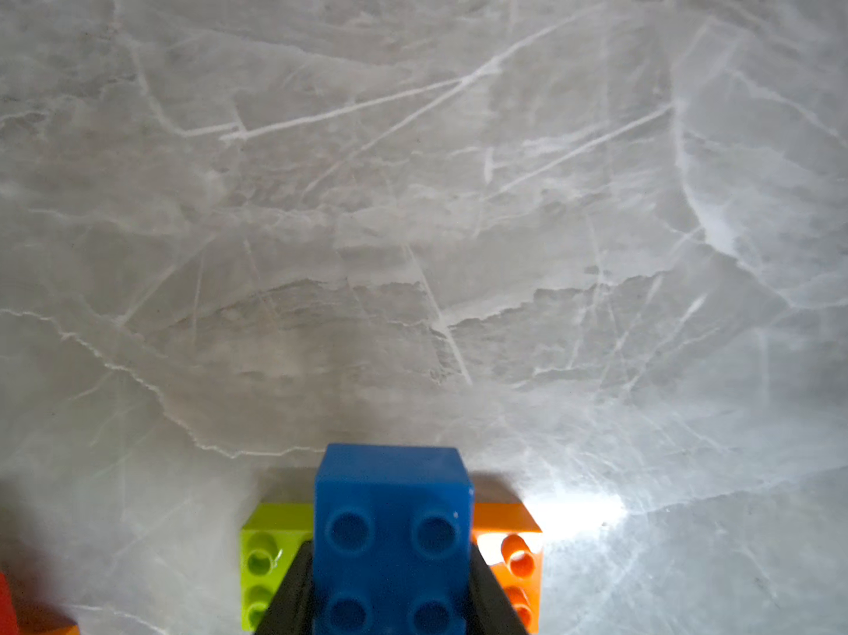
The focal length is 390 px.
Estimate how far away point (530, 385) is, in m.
0.14
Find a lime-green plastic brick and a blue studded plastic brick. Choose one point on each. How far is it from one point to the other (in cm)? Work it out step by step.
Lime-green plastic brick: pixel (278, 527), depth ≈ 12.7 cm
Blue studded plastic brick: pixel (394, 496), depth ≈ 7.6 cm
Offset in the image plane ≈ 4.6 cm
Depth offset = 12.7 - 7.6 = 5.1 cm
Distance = sqrt(offset in the image plane^2 + depth offset^2) = sqrt(4.6^2 + 5.1^2) = 6.9 cm
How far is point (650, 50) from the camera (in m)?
0.13
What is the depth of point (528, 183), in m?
0.14
